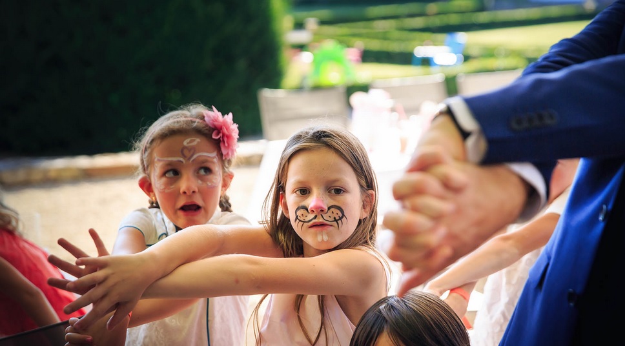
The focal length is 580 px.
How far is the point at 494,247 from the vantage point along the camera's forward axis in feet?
5.82

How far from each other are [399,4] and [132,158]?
23.4m

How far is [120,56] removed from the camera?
7801 mm

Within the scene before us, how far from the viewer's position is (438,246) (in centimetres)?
73

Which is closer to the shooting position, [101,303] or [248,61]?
[101,303]

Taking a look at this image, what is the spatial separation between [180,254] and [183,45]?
7.27 metres

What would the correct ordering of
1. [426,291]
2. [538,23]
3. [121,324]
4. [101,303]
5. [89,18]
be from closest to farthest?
[101,303] → [121,324] → [426,291] → [89,18] → [538,23]

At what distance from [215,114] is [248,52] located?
6.83m

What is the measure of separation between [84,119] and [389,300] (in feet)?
24.7

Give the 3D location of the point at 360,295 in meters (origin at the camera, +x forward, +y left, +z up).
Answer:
(1.40, -0.12, -0.30)

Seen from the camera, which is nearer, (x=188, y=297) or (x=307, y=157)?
(x=188, y=297)

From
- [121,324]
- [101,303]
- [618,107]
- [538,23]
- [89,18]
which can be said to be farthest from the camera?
[538,23]

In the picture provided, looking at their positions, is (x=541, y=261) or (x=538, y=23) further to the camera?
(x=538, y=23)

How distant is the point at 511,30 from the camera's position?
2086 cm

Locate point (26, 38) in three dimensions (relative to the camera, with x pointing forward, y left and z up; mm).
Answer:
(7441, 3673, 1731)

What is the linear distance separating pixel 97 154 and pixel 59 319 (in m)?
6.89

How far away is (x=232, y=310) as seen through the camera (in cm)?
175

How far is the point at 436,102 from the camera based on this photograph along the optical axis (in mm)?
6176

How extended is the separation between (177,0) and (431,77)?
12.4 feet

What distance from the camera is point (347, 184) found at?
1.42 metres

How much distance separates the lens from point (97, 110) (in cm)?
803

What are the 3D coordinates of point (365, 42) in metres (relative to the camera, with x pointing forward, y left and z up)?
(15.87, -1.44, 3.58)

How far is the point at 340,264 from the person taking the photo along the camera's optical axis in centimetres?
131
